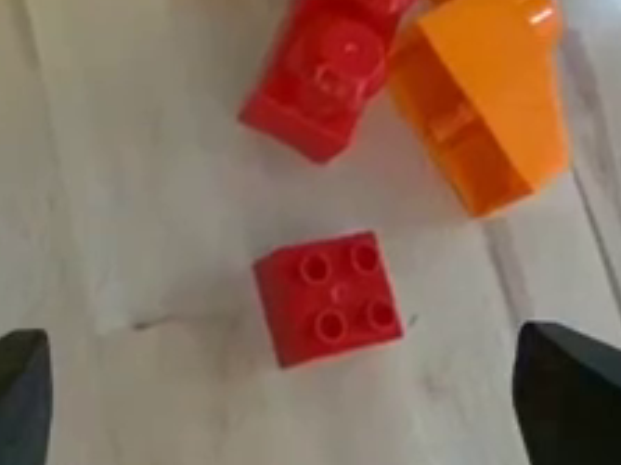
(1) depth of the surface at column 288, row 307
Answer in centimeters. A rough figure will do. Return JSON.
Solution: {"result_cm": 25}
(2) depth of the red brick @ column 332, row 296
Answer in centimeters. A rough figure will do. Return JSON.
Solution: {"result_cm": 25}
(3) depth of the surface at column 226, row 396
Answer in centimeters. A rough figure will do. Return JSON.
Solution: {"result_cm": 25}
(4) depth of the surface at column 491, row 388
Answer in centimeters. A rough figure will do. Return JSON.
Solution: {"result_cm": 29}
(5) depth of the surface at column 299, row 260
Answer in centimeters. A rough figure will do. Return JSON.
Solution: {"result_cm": 25}
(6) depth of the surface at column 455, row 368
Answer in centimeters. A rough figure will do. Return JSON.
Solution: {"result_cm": 28}
